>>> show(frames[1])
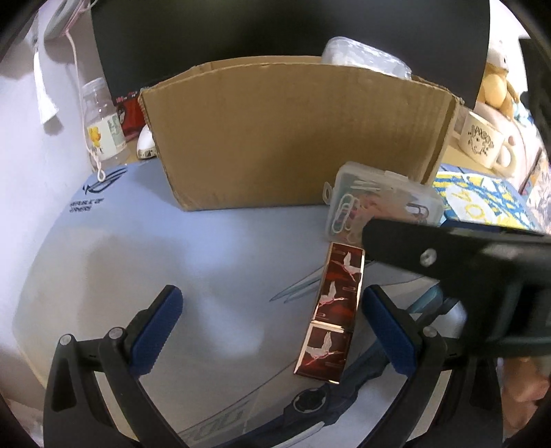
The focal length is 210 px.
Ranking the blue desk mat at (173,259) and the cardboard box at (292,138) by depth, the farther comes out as the blue desk mat.
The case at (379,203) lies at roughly 4.3 inches from the camera.
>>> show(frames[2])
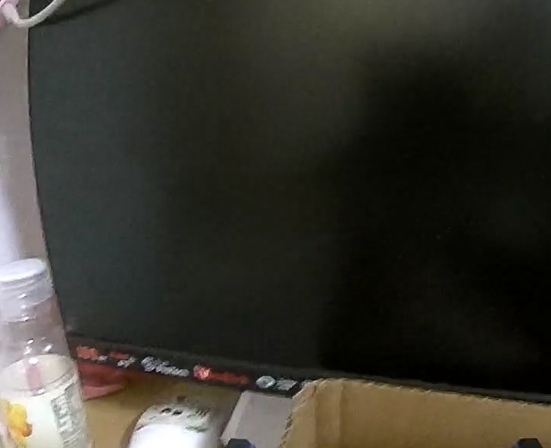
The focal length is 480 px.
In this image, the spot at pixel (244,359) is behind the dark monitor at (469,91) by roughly 2.5 inches.
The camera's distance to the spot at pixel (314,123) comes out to 7.1 inches.
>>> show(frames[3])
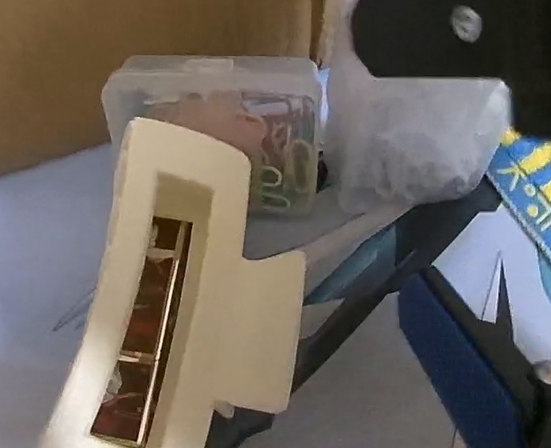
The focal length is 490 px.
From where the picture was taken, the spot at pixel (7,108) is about 6.1 inches away.
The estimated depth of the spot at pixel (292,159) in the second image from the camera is 7.4 inches.
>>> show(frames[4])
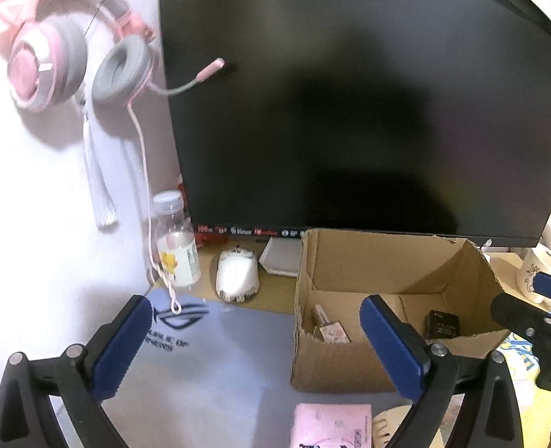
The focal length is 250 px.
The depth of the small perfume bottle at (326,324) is 10.3 inches.
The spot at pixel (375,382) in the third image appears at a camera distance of 5.7 inches.
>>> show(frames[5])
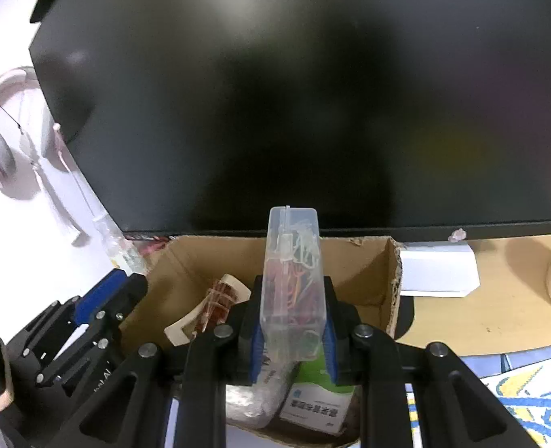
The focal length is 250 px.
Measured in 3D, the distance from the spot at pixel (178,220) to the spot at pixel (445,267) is 11.4 inches.
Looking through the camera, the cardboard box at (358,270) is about 8.4 inches away.
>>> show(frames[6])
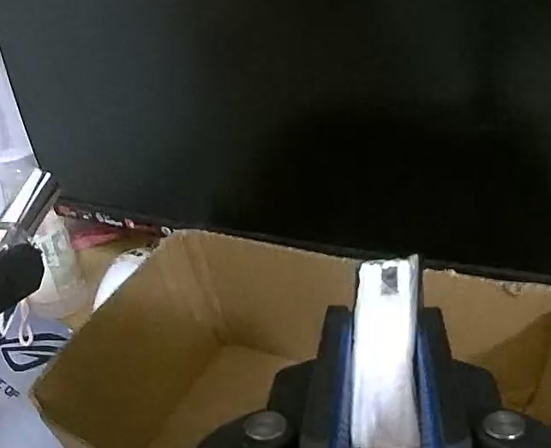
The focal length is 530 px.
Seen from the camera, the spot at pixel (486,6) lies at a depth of 7.3 inches.
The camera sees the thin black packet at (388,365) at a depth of 4.1 inches.
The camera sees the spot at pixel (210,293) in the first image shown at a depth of 4.8 inches.
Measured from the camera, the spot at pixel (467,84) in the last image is 8.3 inches away.
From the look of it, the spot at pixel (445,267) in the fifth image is 7.9 inches from the camera.
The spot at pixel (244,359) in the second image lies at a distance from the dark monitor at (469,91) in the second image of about 6.2 inches.
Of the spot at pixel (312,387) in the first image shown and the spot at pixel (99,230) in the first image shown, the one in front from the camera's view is the spot at pixel (312,387) in the first image shown.
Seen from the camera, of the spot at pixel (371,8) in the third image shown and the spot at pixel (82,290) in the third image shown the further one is the spot at pixel (82,290) in the third image shown.
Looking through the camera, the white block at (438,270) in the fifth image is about 8.1 inches away.
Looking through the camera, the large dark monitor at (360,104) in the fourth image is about 8.4 inches away.
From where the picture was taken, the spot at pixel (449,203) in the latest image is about 9.9 inches away.
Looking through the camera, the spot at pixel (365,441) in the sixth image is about 3.7 inches away.
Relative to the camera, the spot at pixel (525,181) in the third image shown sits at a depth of 7.1 inches.
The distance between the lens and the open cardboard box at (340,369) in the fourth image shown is 6.7 inches.
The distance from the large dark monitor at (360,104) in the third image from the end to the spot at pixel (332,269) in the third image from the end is 7.8 inches.
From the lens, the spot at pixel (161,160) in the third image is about 5.0 inches away.
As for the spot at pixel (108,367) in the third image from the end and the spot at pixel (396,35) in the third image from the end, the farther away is the spot at pixel (396,35) in the third image from the end.
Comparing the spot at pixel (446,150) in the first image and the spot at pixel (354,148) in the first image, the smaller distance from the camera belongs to the spot at pixel (354,148) in the first image.
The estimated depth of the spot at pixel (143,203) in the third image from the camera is 4.7 inches.
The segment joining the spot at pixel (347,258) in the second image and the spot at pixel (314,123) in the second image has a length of 2.3 inches.
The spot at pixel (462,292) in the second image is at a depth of 7.3 inches.
